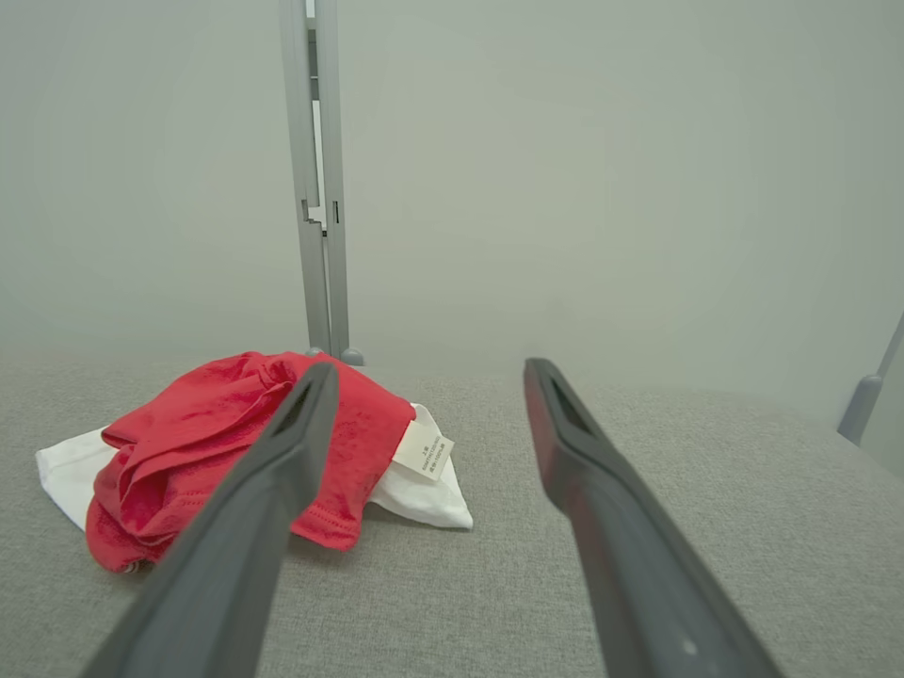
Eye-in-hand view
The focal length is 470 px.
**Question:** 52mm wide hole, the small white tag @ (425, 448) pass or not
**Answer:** Yes.

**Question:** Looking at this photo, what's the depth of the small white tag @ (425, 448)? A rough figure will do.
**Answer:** About 279mm.

